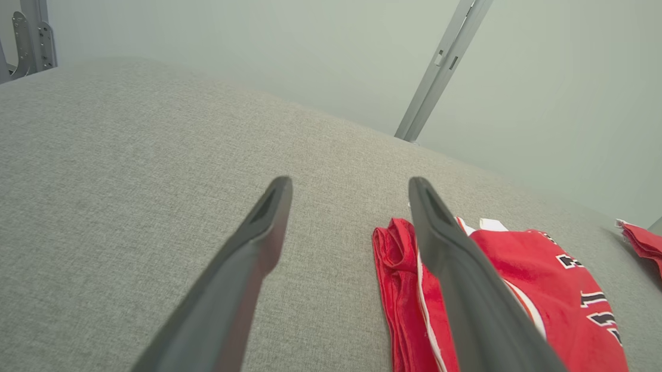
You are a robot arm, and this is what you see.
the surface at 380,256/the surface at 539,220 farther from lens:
the surface at 539,220
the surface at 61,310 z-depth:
16 cm
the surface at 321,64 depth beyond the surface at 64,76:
35 cm
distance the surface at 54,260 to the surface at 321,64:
61 cm
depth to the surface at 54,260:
17 cm
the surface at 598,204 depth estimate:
86 cm
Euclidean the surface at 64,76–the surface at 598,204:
128 cm
